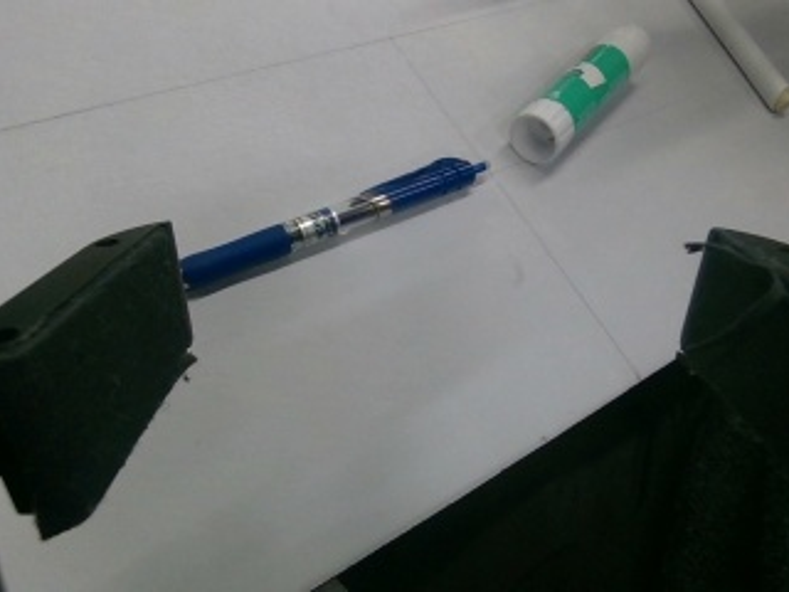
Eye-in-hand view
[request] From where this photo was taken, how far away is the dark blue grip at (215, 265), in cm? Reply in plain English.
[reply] From the lens, the dark blue grip at (215, 265) is about 18.6 cm away.
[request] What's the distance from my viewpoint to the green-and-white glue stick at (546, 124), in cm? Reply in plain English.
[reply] The depth of the green-and-white glue stick at (546, 124) is 22.9 cm.
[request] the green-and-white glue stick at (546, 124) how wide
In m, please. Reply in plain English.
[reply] Measured across, the green-and-white glue stick at (546, 124) comes to 0.020 m.
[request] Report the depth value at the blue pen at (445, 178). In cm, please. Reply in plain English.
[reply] From where the picture was taken, the blue pen at (445, 178) is about 22.4 cm away.
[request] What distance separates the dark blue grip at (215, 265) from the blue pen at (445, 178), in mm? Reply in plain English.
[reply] Measured in 3D, the distance from the dark blue grip at (215, 265) to the blue pen at (445, 178) is 99 mm.
